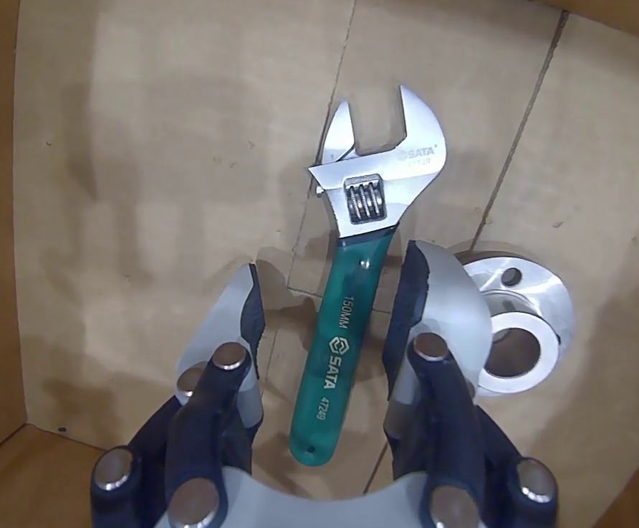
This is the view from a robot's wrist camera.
Which is nearer to the camera, would you say: the spot at pixel (413, 349) or the spot at pixel (542, 443)? Answer in a sentence.
The spot at pixel (413, 349) is closer to the camera.

The spot at pixel (123, 234) further away than the spot at pixel (602, 133)? Answer yes or no.
yes

Not the pixel distance, the real one: how far is the adjustable wrench at (352, 309) from the spot at pixel (542, 443)? Tell me briefly.
~10.6 cm

In three-dimensional space, how far apart are the spot at pixel (123, 234) and the spot at pixel (41, 72)? Tell me briefly.
~6.3 cm

Distance from camera to the adjustable wrench at (352, 309): does it exceed 6.1 cm? Answer yes or no.
yes

